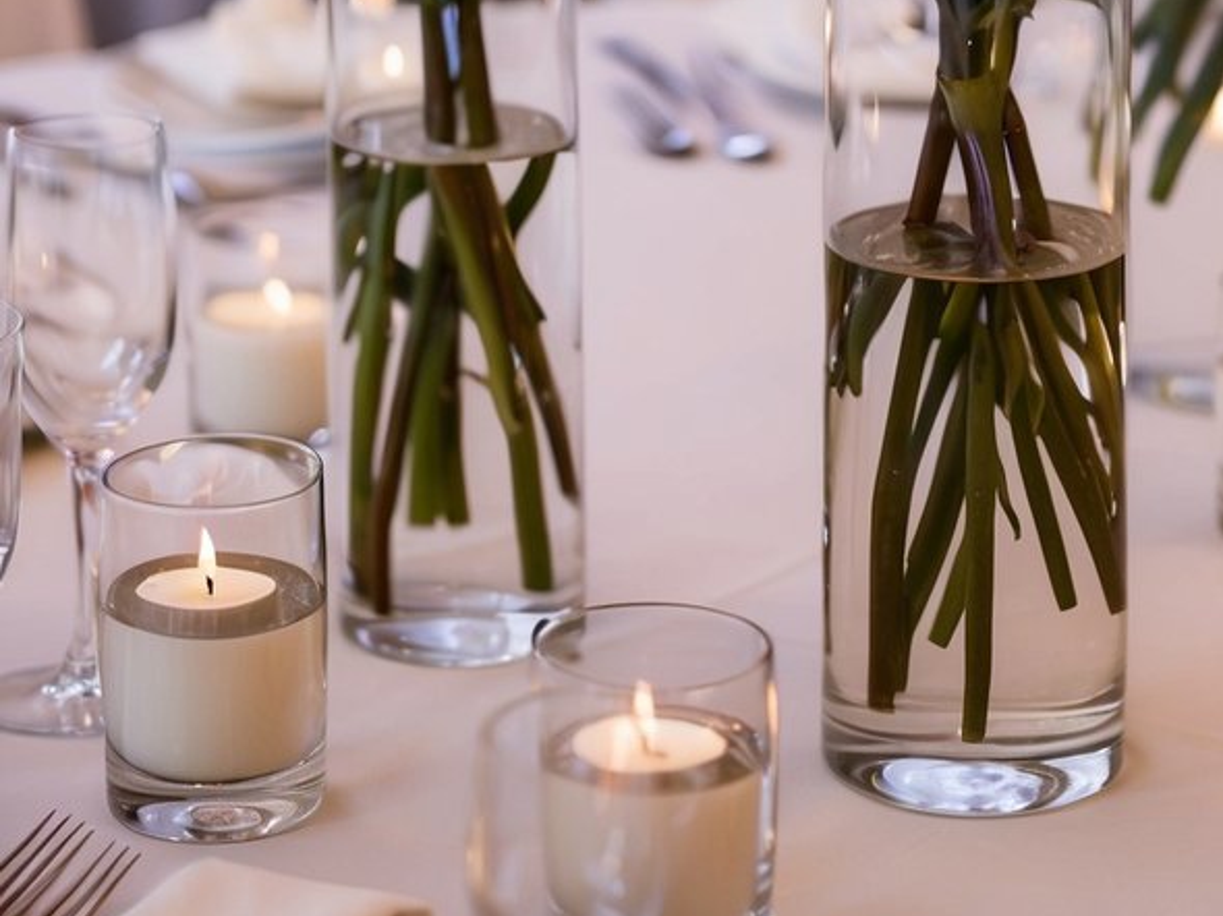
> So how far away from us is the folded napkin at pixel x=247, y=46 in this picture (m)? Answer in JSON.
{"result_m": 1.89}
